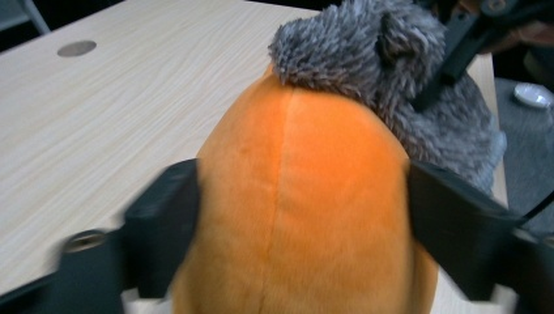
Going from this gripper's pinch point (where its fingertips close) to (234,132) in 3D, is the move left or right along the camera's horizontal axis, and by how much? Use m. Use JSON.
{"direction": "left", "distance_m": 0.023}

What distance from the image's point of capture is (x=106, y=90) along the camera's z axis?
1.046 feet

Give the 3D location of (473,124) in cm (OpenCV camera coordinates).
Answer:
(8.2, -1.3, 11.7)

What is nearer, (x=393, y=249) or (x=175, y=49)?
(x=393, y=249)

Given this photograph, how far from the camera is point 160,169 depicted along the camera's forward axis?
0.236 m

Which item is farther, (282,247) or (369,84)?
(369,84)

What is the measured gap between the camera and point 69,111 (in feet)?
0.965

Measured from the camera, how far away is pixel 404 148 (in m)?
0.116

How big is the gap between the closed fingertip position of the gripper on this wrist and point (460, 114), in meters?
0.071

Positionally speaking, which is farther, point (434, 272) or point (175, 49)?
point (175, 49)

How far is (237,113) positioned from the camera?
0.097 meters

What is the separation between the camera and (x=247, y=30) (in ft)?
1.364

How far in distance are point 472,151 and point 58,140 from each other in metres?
0.322

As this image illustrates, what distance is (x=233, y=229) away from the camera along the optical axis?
0.079 m

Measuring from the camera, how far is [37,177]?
0.767 ft

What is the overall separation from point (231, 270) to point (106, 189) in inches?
7.55

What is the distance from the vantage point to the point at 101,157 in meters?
0.247

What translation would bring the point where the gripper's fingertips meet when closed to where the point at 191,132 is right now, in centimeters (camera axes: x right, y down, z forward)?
(-9.0, -3.0, 15.3)

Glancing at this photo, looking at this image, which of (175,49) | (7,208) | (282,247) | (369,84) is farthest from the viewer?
(175,49)

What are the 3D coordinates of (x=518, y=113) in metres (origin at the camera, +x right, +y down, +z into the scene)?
(1.096, -0.201, 1.279)

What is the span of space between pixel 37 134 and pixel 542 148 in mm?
1555

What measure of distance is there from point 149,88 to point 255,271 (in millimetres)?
301

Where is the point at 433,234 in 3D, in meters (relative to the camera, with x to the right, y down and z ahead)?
(0.044, 0.022, 0.080)

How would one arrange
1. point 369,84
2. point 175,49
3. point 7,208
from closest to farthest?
point 369,84
point 7,208
point 175,49

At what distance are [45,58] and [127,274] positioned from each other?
44.7 cm

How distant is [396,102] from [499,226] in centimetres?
5.8

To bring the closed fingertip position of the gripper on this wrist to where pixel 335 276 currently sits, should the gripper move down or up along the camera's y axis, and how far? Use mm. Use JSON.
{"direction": "down", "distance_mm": 24}
